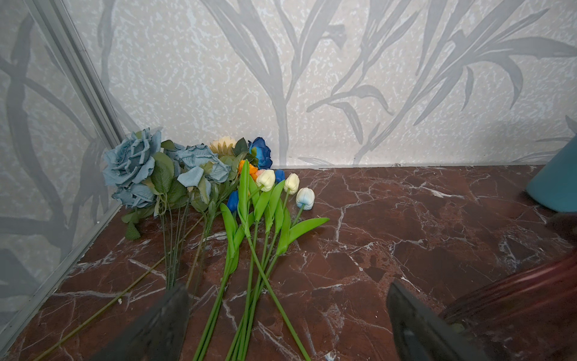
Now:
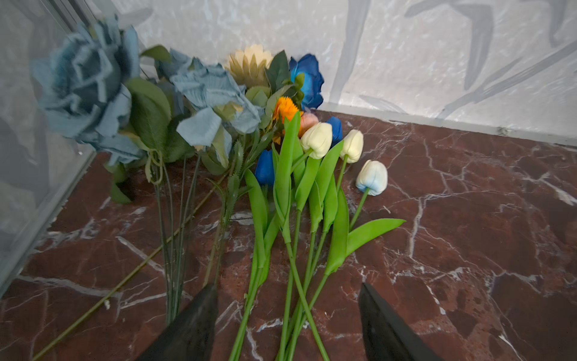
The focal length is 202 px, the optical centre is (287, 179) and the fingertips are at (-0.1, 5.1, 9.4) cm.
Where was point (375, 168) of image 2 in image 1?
[305, 190]
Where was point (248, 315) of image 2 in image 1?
[223, 291]
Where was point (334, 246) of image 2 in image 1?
[281, 239]
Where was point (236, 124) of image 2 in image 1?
[213, 175]
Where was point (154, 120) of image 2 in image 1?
[164, 175]
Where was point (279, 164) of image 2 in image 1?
[240, 192]
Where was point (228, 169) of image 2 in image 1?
[208, 203]
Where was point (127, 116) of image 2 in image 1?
[152, 169]
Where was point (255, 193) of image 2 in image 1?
[227, 215]
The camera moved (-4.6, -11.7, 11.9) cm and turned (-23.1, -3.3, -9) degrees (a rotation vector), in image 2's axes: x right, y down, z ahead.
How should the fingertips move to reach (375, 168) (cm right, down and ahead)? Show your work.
In image 1: (305, 190)
Lens distortion: small
Corrected for the turn = (305, 190) rotated by (23.1, 3.3, 9) degrees = (323, 110)
Shift in y = 110 - 168 = -58 px
Pixels from centre = 110 - 179 = -69 px
Depth = (focal length * move down - pixels from centre * move ahead) / shift = (202 * (-11.7) - (-69) * 11.9) / (-58) = (-2363.4 - (-821.1)) / (-58) = -1542.3 / (-58) = 26.6 cm
Right of the camera = (x - centre x) * depth / focal length = (375 - 287) * 26.6 / 202 = 11.6 cm
Down from the camera = (y - centre y) * depth / focal length = (168 - 179) * 26.6 / 202 = -1.4 cm
Offset = (right, down, depth) - fingertips = (11.6, -1.4, 26.6) - (-0.1, 5.1, 9.4) = (11.7, -6.5, 17.2) cm
Between the fingers? no
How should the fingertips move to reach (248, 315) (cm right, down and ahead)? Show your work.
In image 1: (223, 291)
Lens distortion: small
Corrected for the turn = (223, 291) rotated by (23.1, 3.3, 9) degrees = (233, 191)
Shift in y = 191 - 315 = -124 px
Pixels from centre = 191 - 179 = 12 px
Depth = (focal length * move down - pixels from centre * move ahead) / shift = (202 * (-11.7) - 12 * 11.9) / (-124) = (-2363.4 - 142.8) / (-124) = -2506.2 / (-124) = 20.2 cm
Right of the camera ~ -3.9 cm
Down from the camera ~ 12.7 cm
Offset = (right, down, depth) - fingertips = (-3.9, 12.7, 20.2) - (-0.1, 5.1, 9.4) = (-3.8, 7.6, 10.8) cm
Between the fingers? no
